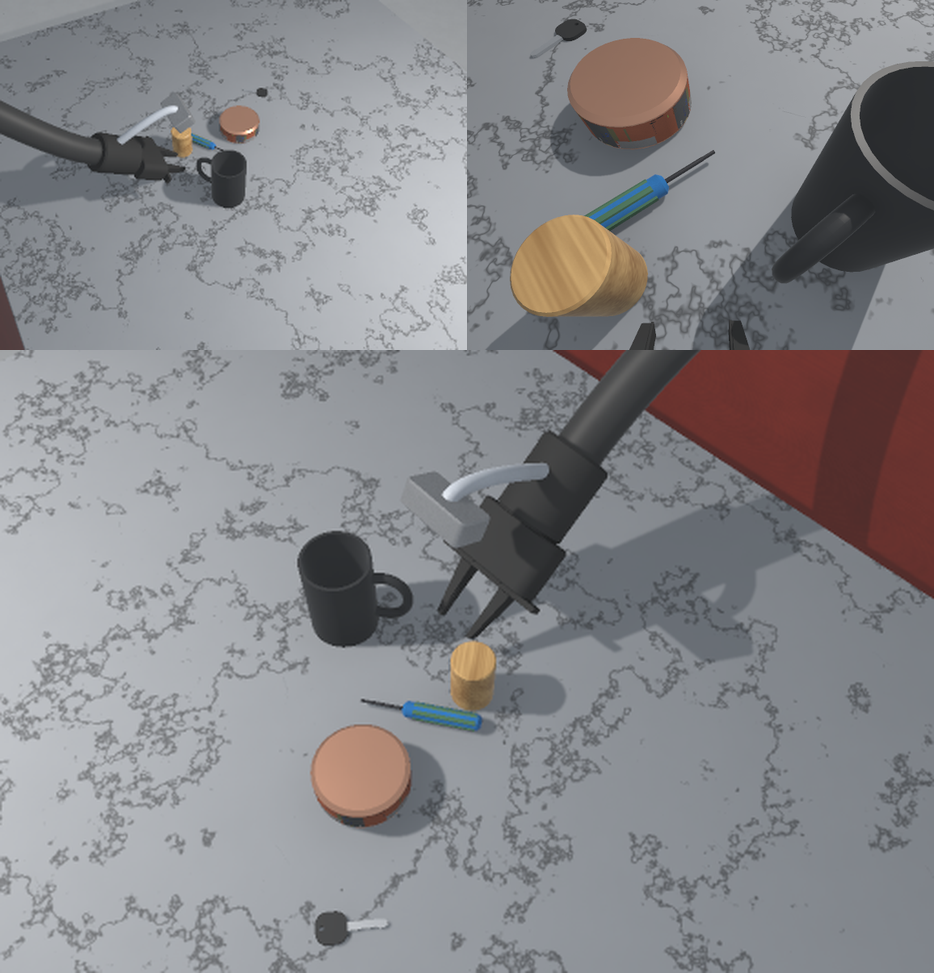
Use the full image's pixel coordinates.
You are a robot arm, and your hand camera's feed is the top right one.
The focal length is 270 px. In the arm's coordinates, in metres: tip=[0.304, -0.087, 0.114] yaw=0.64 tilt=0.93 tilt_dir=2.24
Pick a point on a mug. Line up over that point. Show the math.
Mug: pixel (914, 147)
Spot straight below the gripper: (697, 325)
Error right in the picture ≈ 0.115 m
Error up in the picture ≈ 0.079 m
Picture right, in the arm's axes = (cos(yaw), sin(yaw)) = (cos(0.64), sin(0.64)) = (0.802, 0.597)
Picture up, in the arm's axes = (-sin(yaw), cos(yaw)) = (-0.597, 0.802)
Move = error right × picture right + error up × picture up = 0.115 × (0.802, 0.597) + 0.079 × (-0.597, 0.802) = (0.045, 0.132) m
New position = tip + move = (0.304, -0.087) + (0.045, 0.132) = (0.349, 0.045) m
Length of the move = √(0.045² + 0.132²) = 0.139 m
Lined up already (within 0.02 m)? 0.139 ≥ 0.02, so no
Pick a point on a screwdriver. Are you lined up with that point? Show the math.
Screwdriver: pixel (636, 198)
Spot straight below the gripper: (697, 325)
Error right in the picture ≈ -0.037 m
Error up in the picture ≈ 0.070 m
Picture right, in the arm's axes = (cos(yaw), sin(yaw)) = (cos(0.64), sin(0.64)) = (0.802, 0.597)
Picture up, in the arm's axes = (-sin(yaw), cos(yaw)) = (-0.597, 0.802)
Move = error right × picture right + error up × picture up = -0.037 × (0.802, 0.597) + 0.070 × (-0.597, 0.802) = (-0.071, 0.034) m
New position = tip + move = (0.304, -0.087) + (-0.071, 0.034) = (0.233, -0.053) m
Length of the move = √((-0.071)² + 0.034²) = 0.079 m
Lined up (within 0.02 m)? 0.079 ≥ 0.02, so no
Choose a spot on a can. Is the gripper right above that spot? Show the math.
Can: pixel (631, 92)
Spot straight below the gripper: (697, 325)
Error right in the picture ≈ -0.043 m
Error up in the picture ≈ 0.139 m
Picture right, in the arm's axes = (cos(yaw), sin(yaw)) = (cos(0.64), sin(0.64)) = (0.802, 0.597)
Picture up, in the arm's axes = (-sin(yaw), cos(yaw)) = (-0.597, 0.802)
Move = error right × picture right + error up × picture up = -0.043 × (0.802, 0.597) + 0.139 × (-0.597, 0.802) = (-0.117, 0.086) m
New position = tip + move = (0.304, -0.087) + (-0.117, 0.086) = (0.187, -0.001) m
Length of the move = √((-0.117)² + 0.086²) = 0.145 m
Lined up (within 0.02 m)? 0.145 ≥ 0.02, so no
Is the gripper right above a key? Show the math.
Key: pixel (562, 33)
Spot straight below the gripper: (697, 325)
Error right in the picture ≈ -0.133 m
Error up in the picture ≈ 0.252 m
Picture right, in the arm's axes = (cos(yaw), sin(yaw)) = (cos(0.64), sin(0.64)) = (0.802, 0.597)
Picture up, in the arm's axes = (-sin(yaw), cos(yaw)) = (-0.597, 0.802)
Move = error right × picture right + error up × picture up = -0.133 × (0.802, 0.597) + 0.252 × (-0.597, 0.802) = (-0.257, 0.123) m
New position = tip + move = (0.304, -0.087) + (-0.257, 0.123) = (0.047, 0.036) m
Length of the move = √((-0.257)² + 0.123²) = 0.285 m
Lined up (within 0.02 m)? 0.285 ≥ 0.02, so no
